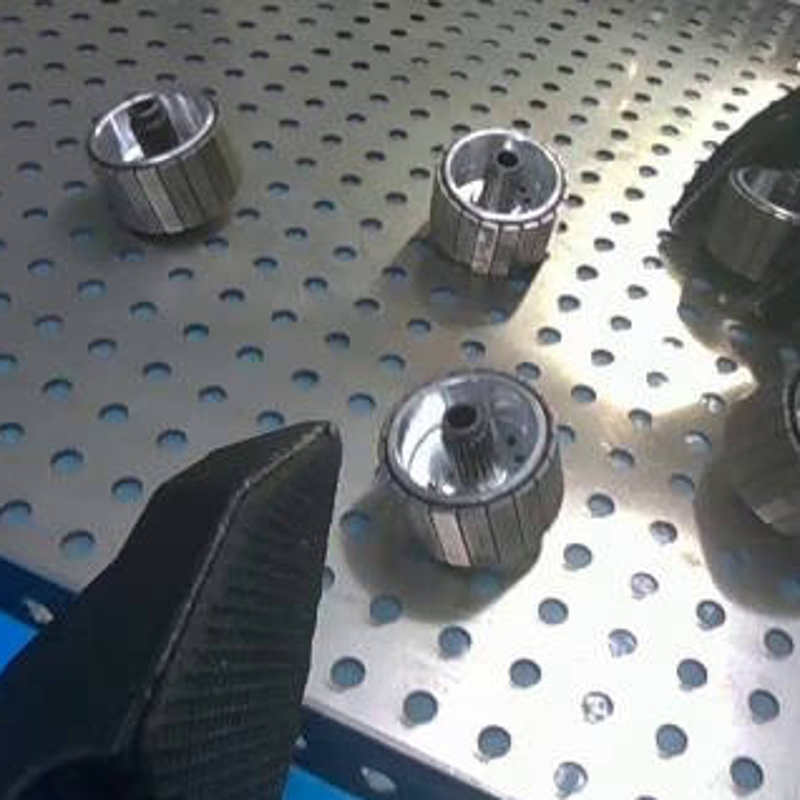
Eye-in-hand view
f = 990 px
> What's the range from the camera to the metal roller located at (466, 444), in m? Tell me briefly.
Its depth is about 0.192 m.
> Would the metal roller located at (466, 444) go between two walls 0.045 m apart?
yes
